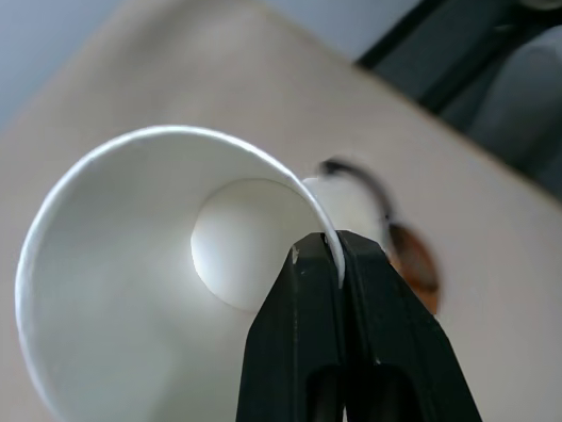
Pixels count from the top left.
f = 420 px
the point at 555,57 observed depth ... 36 cm
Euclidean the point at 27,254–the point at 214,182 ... 6 cm
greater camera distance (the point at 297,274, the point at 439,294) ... the point at 439,294
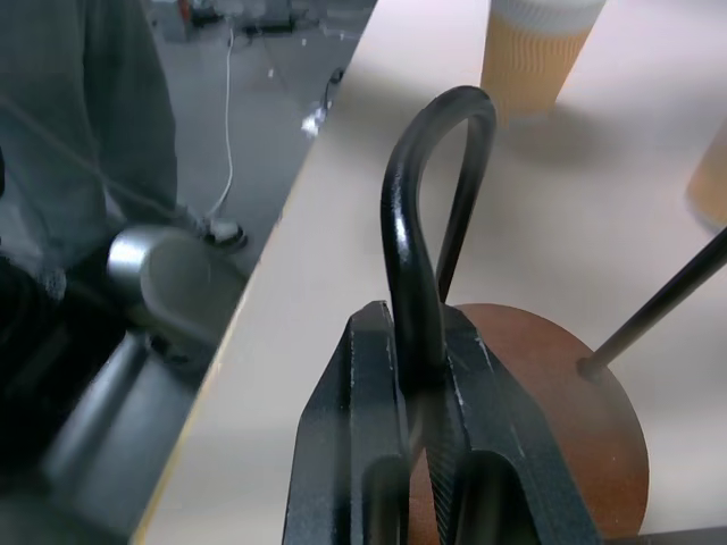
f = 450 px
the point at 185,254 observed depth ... 42 cm
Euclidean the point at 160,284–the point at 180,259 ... 3 cm
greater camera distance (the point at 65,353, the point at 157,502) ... the point at 65,353
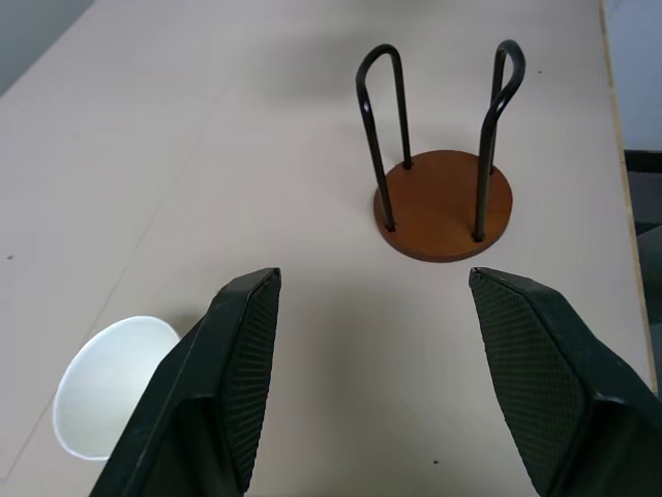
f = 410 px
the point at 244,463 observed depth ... 7 cm
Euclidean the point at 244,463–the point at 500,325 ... 6 cm
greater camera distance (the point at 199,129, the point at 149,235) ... the point at 199,129
